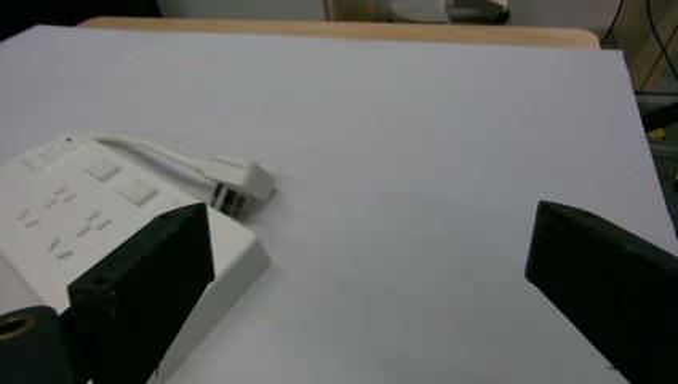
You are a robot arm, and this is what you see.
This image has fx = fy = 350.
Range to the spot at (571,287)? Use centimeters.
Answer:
8.0 cm
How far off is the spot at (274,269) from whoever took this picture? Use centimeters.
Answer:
19.3 cm
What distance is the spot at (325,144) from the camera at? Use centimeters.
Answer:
26.4 cm
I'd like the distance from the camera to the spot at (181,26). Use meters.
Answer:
0.536 m
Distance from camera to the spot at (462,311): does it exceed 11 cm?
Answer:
yes
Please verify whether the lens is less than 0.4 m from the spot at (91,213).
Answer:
yes
